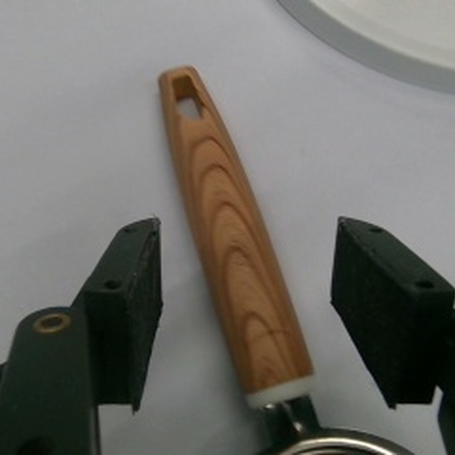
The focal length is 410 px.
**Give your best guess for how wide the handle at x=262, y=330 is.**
2.1 centimetres

